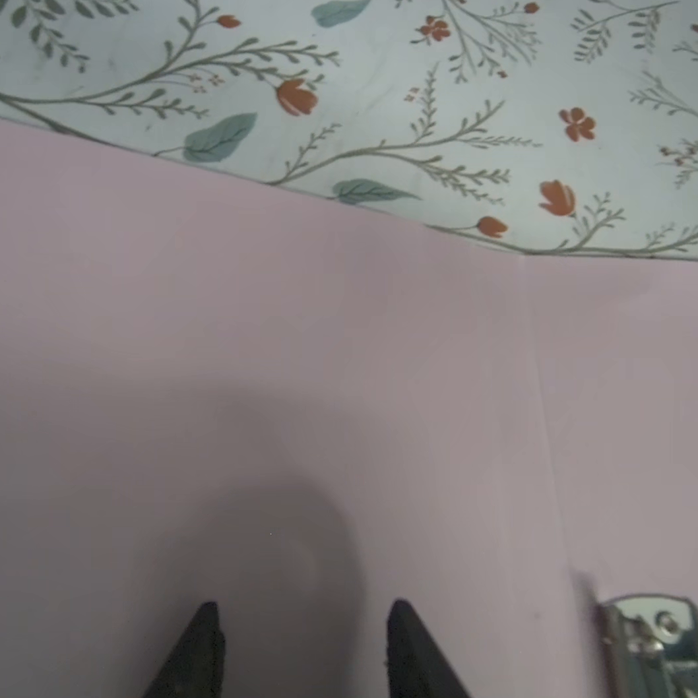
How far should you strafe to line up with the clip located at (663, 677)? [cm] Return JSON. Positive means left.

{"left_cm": -9.7}

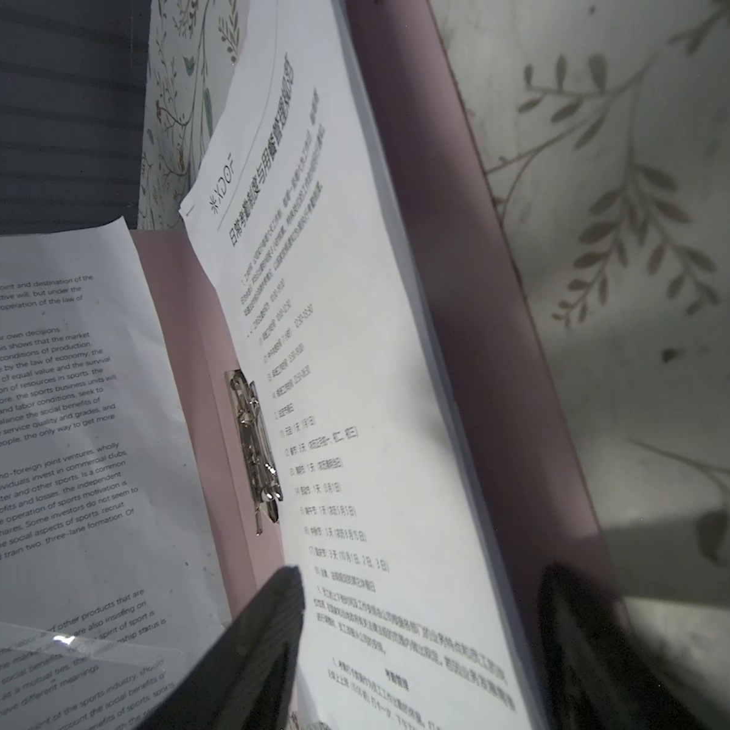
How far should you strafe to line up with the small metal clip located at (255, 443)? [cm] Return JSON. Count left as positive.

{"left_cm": 10.3}

